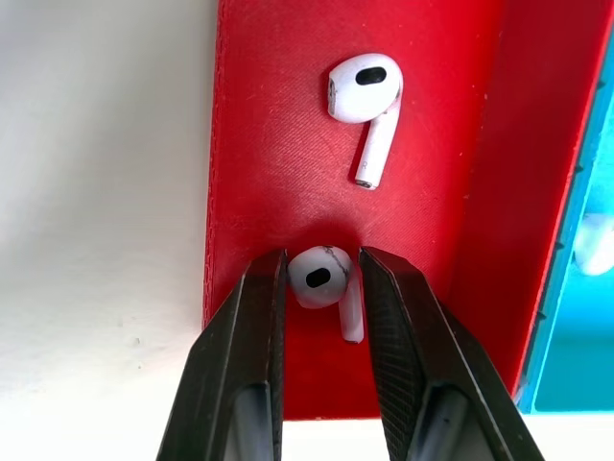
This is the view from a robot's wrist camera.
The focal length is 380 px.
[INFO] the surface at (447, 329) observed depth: 6.4 centimeters.
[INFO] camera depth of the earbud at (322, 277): 9.9 centimeters.
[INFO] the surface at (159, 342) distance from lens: 11.2 centimeters.
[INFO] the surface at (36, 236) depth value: 10.0 centimeters.
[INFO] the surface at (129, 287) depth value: 10.7 centimeters.
